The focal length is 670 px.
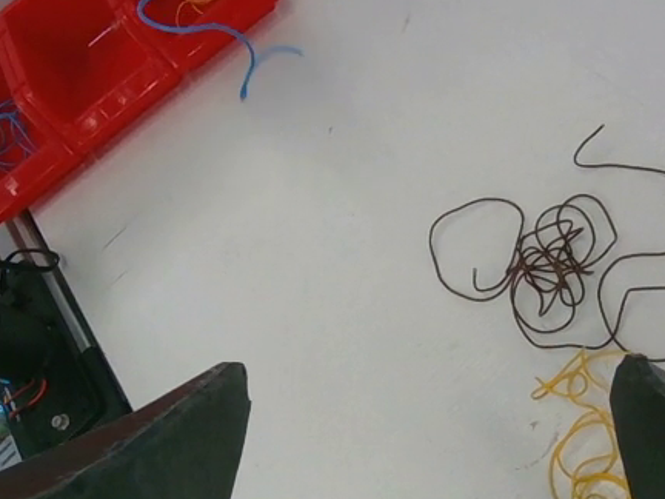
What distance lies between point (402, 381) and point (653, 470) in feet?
1.154

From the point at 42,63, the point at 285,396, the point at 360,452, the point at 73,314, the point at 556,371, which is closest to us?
the point at 556,371

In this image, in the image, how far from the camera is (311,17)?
0.640 m

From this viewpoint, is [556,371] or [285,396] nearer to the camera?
[556,371]

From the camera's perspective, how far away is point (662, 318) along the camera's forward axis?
393 millimetres

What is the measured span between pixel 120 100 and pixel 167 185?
0.317 ft

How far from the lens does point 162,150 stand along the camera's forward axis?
0.667 metres

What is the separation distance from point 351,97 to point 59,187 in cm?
32.6

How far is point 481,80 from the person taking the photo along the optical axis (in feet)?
1.736

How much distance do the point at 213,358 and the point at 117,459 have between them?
45.8cm

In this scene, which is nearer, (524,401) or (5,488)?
(5,488)

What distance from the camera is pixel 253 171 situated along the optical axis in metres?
0.602

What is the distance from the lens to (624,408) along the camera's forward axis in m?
0.130

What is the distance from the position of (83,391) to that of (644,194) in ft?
1.561

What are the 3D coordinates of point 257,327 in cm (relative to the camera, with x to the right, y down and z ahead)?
(-5.9, 6.1, 53.5)

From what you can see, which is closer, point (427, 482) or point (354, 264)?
point (427, 482)

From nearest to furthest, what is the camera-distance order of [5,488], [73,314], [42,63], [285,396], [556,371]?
[5,488], [556,371], [285,396], [73,314], [42,63]

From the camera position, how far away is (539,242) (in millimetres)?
450

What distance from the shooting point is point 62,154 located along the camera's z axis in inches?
26.79

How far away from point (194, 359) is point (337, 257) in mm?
144

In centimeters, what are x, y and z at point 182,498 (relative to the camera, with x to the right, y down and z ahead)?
(-2.5, 4.1, 11.2)

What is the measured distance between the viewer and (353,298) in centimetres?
50.4

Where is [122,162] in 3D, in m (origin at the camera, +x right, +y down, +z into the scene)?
(-0.203, -0.085, 0.686)
